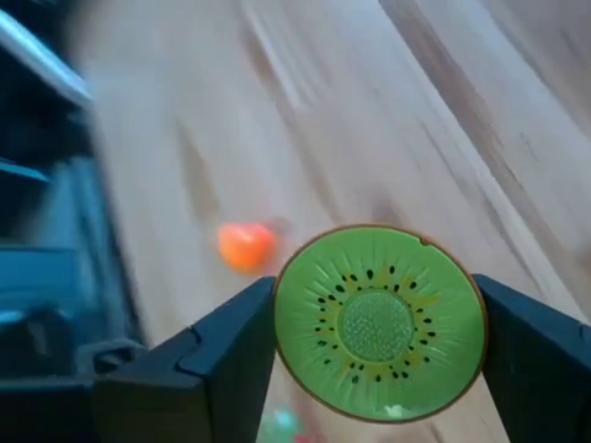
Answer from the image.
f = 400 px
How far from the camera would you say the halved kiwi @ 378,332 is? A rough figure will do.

9 centimeters, roughly.

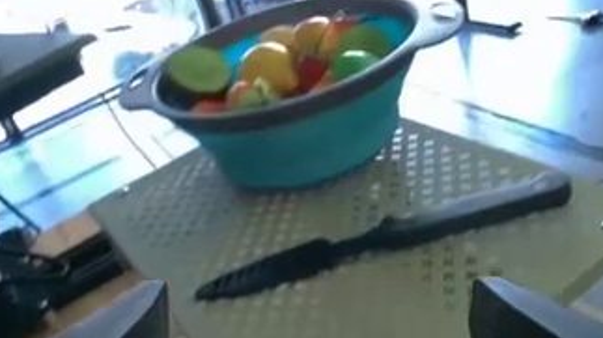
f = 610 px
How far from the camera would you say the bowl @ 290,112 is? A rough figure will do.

35 centimeters, roughly.

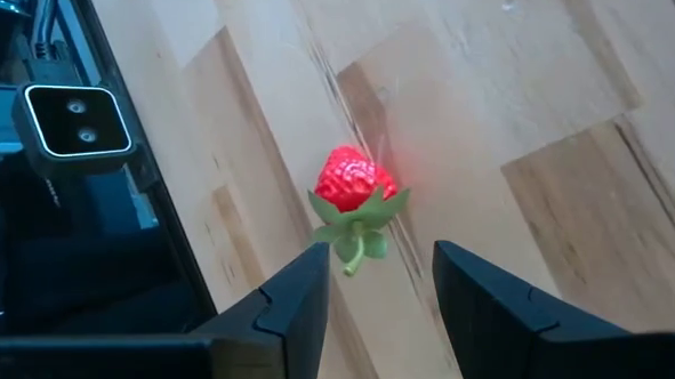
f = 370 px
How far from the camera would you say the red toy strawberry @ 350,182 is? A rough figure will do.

13 centimeters, roughly.

